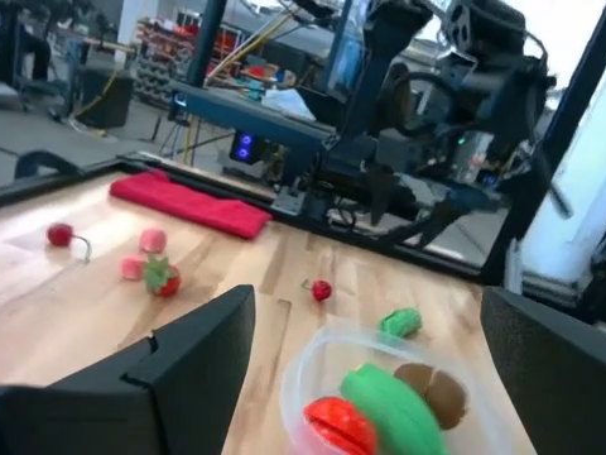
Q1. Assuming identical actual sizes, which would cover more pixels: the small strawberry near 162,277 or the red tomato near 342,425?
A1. the red tomato

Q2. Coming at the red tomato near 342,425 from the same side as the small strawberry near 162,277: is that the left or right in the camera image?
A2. left

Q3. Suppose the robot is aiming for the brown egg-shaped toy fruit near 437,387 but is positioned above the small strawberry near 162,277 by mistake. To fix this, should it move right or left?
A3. right

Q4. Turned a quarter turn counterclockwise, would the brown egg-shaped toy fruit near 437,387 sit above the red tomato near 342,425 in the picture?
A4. yes

